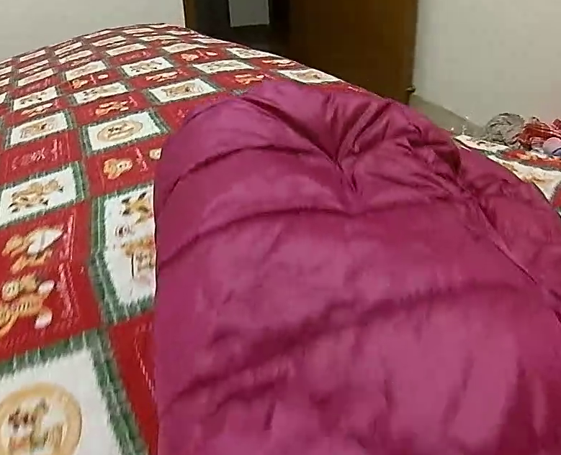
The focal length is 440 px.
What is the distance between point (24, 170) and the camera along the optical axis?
16.31 inches

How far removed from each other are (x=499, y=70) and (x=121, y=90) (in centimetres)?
172.7

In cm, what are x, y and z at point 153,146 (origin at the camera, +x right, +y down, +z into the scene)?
(-12.4, -8.6, 43.3)

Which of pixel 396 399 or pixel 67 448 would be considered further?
pixel 67 448

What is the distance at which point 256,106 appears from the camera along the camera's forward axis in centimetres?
28.0

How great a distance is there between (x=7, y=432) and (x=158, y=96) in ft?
1.582

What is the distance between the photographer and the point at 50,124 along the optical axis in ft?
1.699

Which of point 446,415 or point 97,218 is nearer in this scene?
point 446,415

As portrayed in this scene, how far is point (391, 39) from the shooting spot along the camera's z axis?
2159mm

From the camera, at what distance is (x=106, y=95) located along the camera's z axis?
23.64 inches

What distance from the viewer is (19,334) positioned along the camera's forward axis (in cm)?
22.4

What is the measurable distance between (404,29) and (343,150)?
6.983 ft

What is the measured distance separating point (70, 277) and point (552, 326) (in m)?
0.271

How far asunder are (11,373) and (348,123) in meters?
0.248

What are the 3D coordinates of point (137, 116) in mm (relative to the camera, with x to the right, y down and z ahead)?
(-163, -141, 506)

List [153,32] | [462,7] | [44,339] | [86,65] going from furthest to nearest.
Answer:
[462,7], [153,32], [86,65], [44,339]

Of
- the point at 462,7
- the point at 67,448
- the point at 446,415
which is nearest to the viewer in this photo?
the point at 446,415

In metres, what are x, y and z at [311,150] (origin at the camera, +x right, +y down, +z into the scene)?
(0.018, -0.044, 0.251)

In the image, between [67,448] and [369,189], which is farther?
[369,189]

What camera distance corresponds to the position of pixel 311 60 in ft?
9.240

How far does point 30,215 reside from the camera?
0.339m

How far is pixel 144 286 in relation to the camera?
0.847 feet

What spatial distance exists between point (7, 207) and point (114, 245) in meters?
0.153
